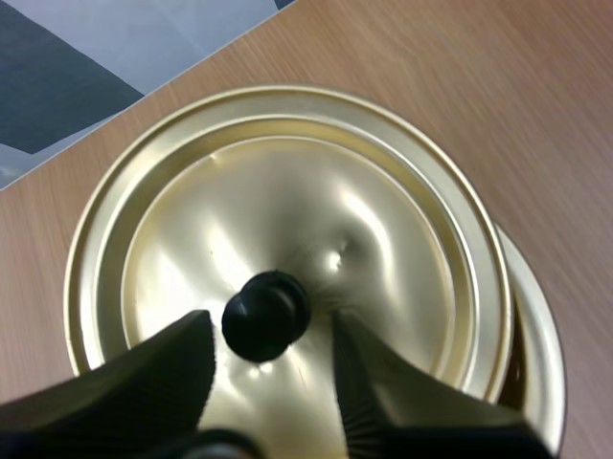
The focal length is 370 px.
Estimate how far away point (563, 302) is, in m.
0.187
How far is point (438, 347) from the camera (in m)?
0.141
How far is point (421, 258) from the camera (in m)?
0.142
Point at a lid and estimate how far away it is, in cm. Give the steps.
Location: (303, 182)
Opposite edges: (100, 182), (507, 362)
Apparent span = √((507 - 100)² + (362 - 182)²) = 445 px
Physical span ≈ 16.7 cm
Distance = focal length × physical span / apparent span = 370 × 16.7 / 445 = 13.9 cm
